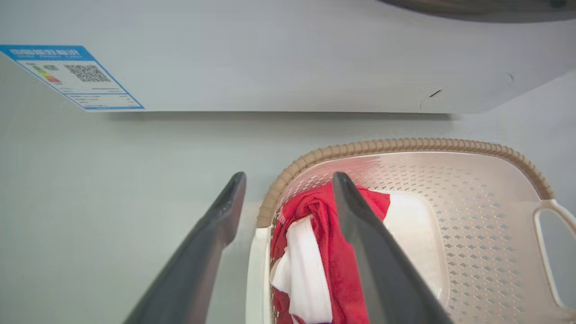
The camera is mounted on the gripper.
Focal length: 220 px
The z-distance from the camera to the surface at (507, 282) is 231mm.
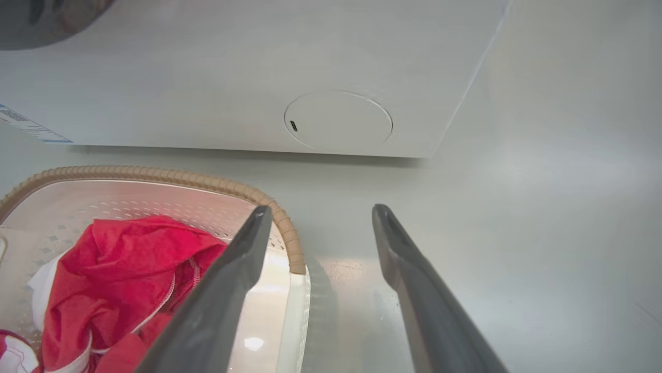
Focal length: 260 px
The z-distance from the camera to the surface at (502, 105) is 332mm.
